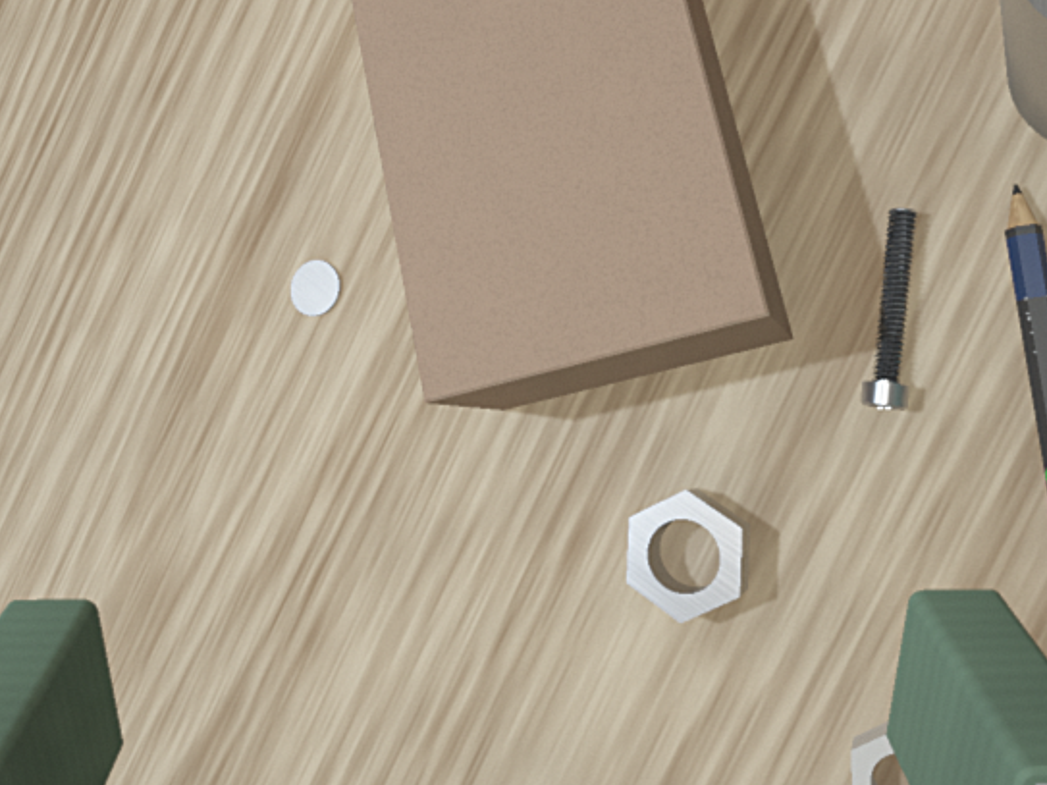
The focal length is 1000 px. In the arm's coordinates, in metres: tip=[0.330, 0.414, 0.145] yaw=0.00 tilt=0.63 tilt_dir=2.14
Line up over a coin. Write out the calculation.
Coin: pixel (315, 288)
Spot straight below the gripper: (738, 539)
Error right in the picture ≈ -0.147 m
Error up in the picture ≈ 0.084 m
Picture right, in the arm's axes = (cos(yaw), sin(yaw)) = (cos(0.00), sin(0.00)) = (1.000, 0.000)
Picture up, in the arm's axes = (-sin(yaw), cos(yaw)) = (0.000, 1.000)
Move = error right × picture right + error up × picture up = -0.147 × (1.000, 0.000) + 0.084 × (0.000, 1.000) = (-0.147, 0.084) m
New position = tip + move = (0.330, 0.414) + (-0.147, 0.084) = (0.183, 0.498) m
Length of the move = √((-0.147)² + 0.084²) = 0.169 m
Lined up already (within 0.02 m)? 0.169 ≥ 0.02, so no
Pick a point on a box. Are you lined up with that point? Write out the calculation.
Box: pixel (560, 141)
Spot straight below the gripper: (738, 539)
Error right in the picture ≈ -0.035 m
Error up in the picture ≈ 0.107 m
Picture right, in the arm's axes = (cos(yaw), sin(yaw)) = (cos(0.00), sin(0.00)) = (1.000, 0.000)
Picture up, in the arm's axes = (-sin(yaw), cos(yaw)) = (0.000, 1.000)
Move = error right × picture right + error up × picture up = -0.035 × (1.000, 0.000) + 0.107 × (0.000, 1.000) = (-0.035, 0.107) m
New position = tip + move = (0.330, 0.414) + (-0.035, 0.107) = (0.295, 0.521) m
Length of the move = √((-0.035)² + 0.107²) = 0.113 m
Lined up (within 0.02 m)? 0.113 ≥ 0.02, so no
